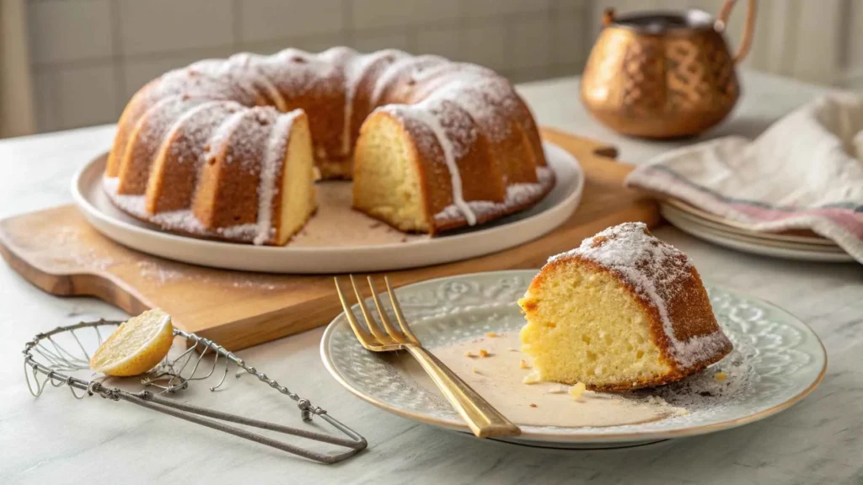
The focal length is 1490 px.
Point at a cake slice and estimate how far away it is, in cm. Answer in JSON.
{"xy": [620, 314], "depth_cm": 66.7}
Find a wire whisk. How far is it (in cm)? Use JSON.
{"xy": [174, 377], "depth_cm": 71.2}
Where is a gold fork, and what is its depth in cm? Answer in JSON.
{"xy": [428, 362], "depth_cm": 66.7}
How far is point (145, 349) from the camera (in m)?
0.70
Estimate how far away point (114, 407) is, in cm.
68.8
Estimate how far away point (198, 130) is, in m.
0.88
